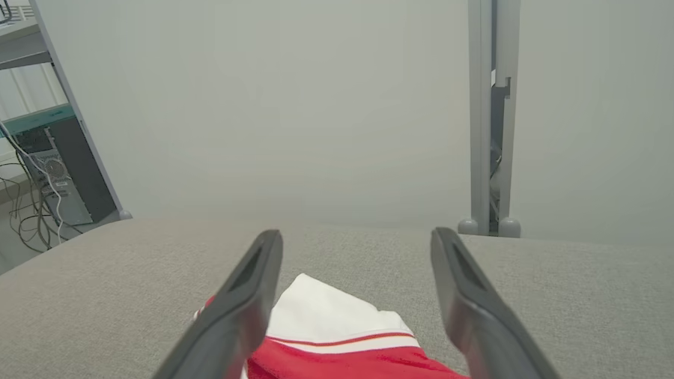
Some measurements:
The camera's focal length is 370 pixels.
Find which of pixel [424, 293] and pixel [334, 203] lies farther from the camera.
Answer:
pixel [334, 203]
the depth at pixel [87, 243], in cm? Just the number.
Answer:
58.9
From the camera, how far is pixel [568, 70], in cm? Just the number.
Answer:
55.2
